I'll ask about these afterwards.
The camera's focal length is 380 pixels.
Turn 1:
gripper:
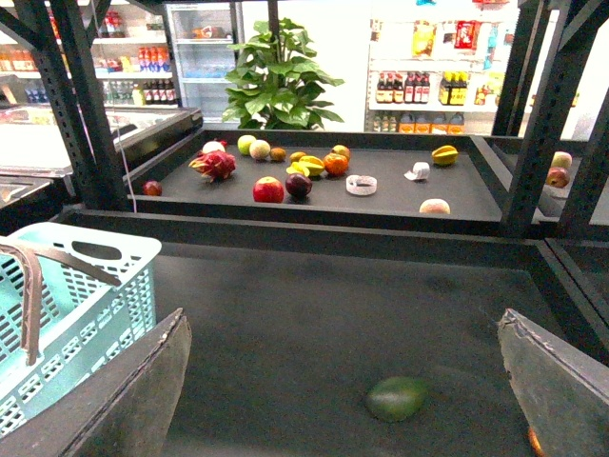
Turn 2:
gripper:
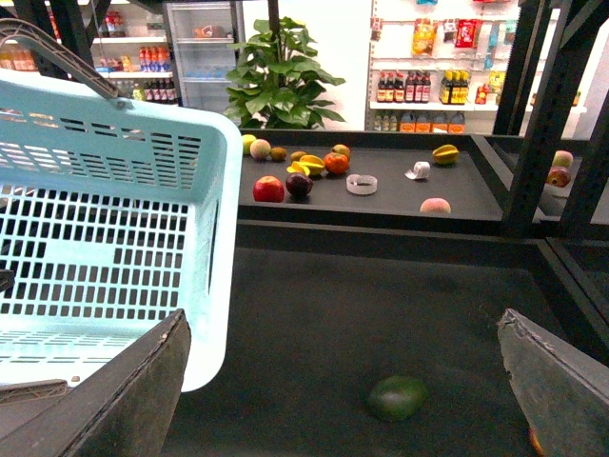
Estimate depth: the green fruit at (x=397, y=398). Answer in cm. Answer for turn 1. The depth is 53.3 centimetres.
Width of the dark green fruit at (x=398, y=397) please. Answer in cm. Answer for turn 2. I'd say 7.9 centimetres.
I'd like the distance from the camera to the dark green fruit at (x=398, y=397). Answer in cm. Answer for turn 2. I'd estimate 53.3 centimetres.
